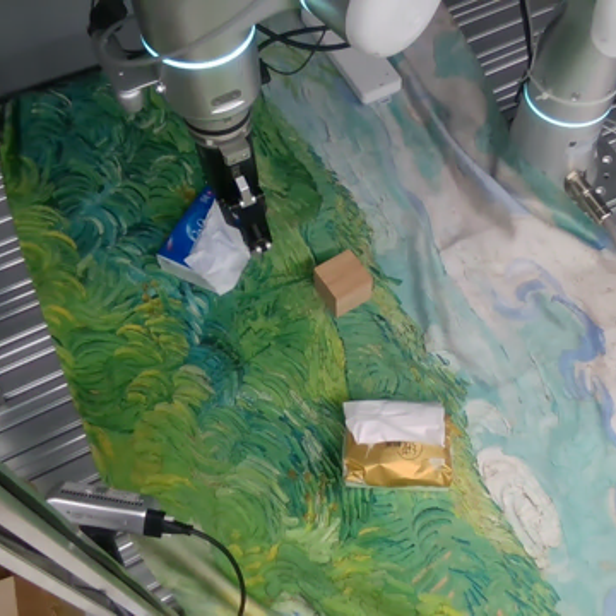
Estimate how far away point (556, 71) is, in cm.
101.3
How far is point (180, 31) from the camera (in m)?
0.644
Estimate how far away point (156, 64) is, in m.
0.702
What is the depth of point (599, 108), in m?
1.058
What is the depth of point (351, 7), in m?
0.616
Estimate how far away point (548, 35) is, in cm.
100.8
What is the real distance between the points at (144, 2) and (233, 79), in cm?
10.7
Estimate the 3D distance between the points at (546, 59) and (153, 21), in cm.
56.1
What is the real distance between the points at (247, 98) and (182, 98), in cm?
6.1
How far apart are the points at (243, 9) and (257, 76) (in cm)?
8.9
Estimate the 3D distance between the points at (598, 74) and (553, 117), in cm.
9.5
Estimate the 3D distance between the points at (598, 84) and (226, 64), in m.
0.530
